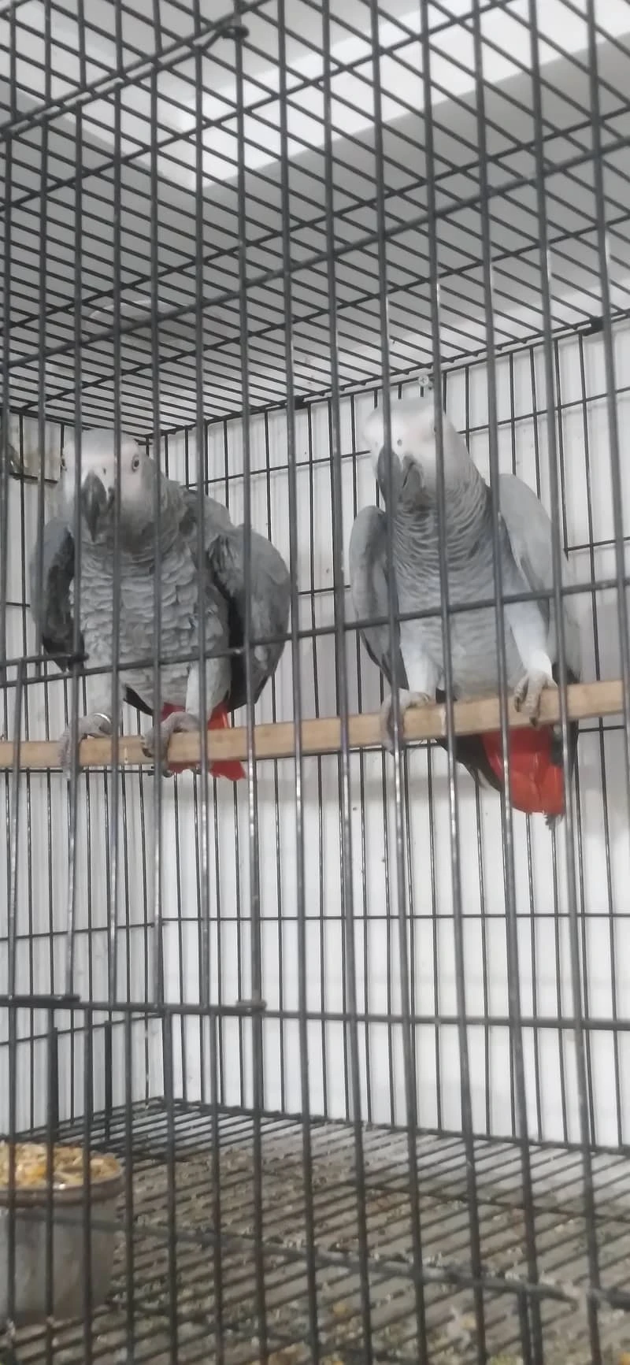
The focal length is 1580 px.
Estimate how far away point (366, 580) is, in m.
1.02
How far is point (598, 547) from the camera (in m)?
1.19
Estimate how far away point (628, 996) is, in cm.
114.8
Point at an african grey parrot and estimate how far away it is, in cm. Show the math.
Pixel: (464, 587)
Edge pixels: (394, 403), (550, 825)
Size in the image = √((550 − 394)² + (825 − 403)²) = 450 px
Real size ≈ 29.0 cm
Distance = focal length × real size ÷ size in the image = 1580 × 29.0 ÷ 450 = 101.8 cm
